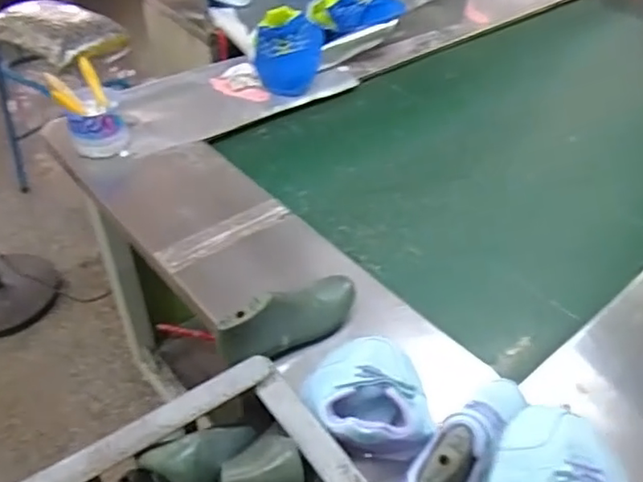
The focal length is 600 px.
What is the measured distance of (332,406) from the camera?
2.312ft

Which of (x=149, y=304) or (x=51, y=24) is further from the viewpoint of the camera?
(x=51, y=24)

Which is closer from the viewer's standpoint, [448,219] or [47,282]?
[448,219]

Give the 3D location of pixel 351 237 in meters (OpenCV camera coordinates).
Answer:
(0.053, -0.006, 1.052)

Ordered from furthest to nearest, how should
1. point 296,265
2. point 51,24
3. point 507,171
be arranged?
point 51,24 > point 507,171 > point 296,265

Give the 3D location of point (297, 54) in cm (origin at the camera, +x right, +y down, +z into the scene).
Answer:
(-5.4, -43.4, 140.8)

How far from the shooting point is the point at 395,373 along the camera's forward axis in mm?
778

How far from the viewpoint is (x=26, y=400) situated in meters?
1.568

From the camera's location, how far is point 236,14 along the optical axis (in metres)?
1.676

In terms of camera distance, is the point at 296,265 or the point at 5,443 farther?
the point at 5,443

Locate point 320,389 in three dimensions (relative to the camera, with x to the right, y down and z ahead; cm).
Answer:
(-0.1, 18.2, 74.0)

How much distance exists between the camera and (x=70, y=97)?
111.4cm

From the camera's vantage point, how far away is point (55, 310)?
1.768m

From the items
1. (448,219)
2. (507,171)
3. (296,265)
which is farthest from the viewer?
(507,171)

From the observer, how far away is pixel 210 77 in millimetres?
1410

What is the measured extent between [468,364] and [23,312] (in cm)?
133.5

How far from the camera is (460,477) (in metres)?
0.633

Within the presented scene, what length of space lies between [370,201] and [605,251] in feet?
1.427

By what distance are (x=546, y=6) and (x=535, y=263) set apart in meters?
1.301

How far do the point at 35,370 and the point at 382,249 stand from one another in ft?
3.550

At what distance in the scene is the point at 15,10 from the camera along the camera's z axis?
1.891 m

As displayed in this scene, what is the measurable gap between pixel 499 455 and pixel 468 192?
62.3 centimetres

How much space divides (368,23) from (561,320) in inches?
35.57
